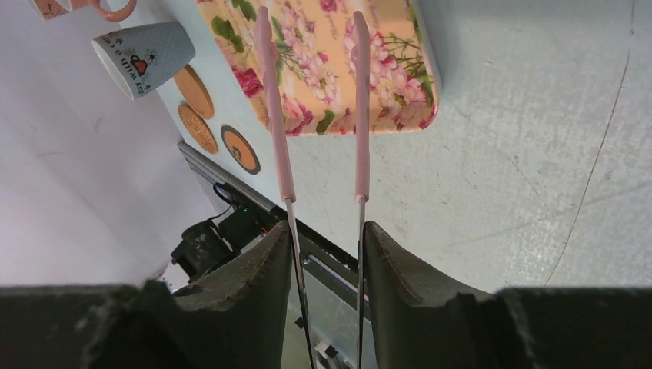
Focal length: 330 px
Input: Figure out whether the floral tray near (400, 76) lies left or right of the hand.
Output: right
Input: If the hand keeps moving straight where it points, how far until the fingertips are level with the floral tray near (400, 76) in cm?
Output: around 9.3 cm
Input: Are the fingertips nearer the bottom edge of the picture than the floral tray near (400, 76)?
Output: yes
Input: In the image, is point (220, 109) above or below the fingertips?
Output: above
